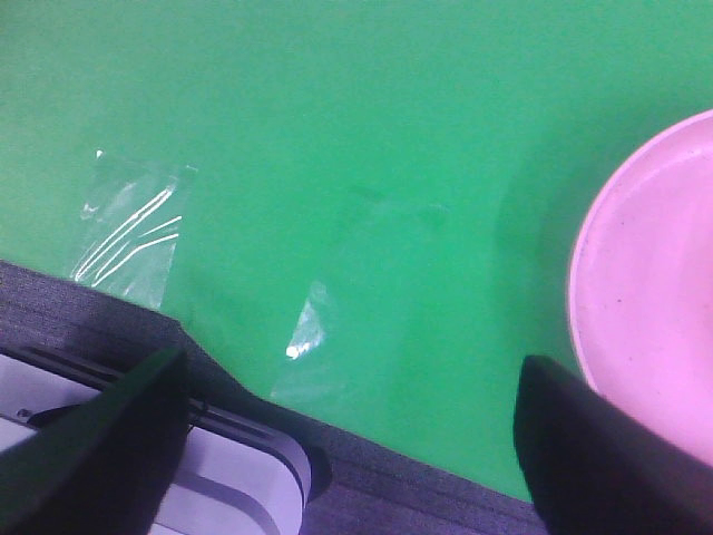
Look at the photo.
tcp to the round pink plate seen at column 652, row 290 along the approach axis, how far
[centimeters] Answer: 15.1 centimeters
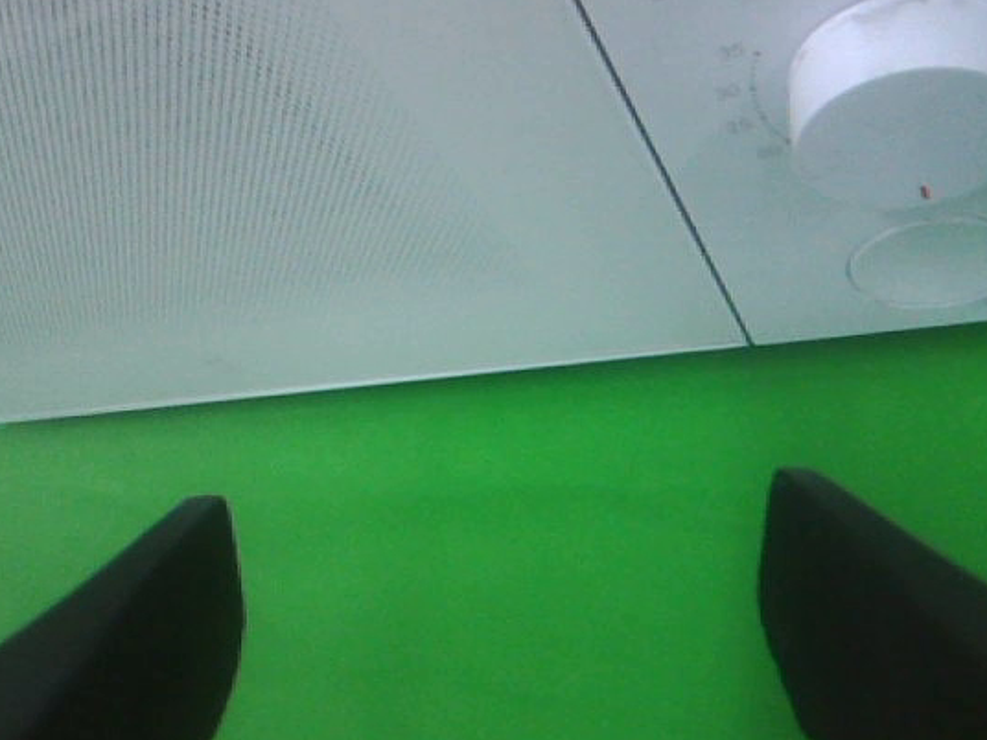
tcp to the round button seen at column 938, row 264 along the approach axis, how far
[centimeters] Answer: 9.0 centimeters
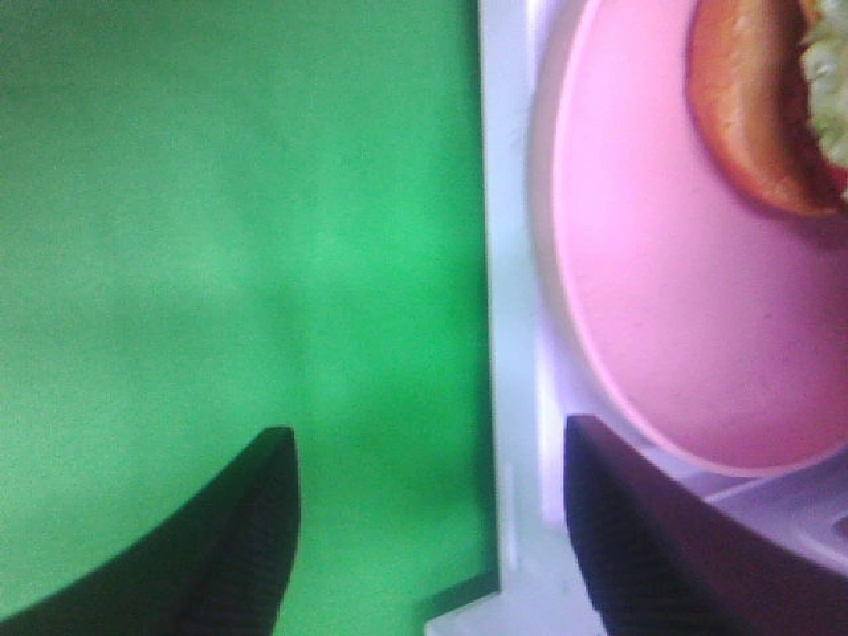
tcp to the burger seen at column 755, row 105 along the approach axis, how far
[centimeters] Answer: 11.5 centimeters
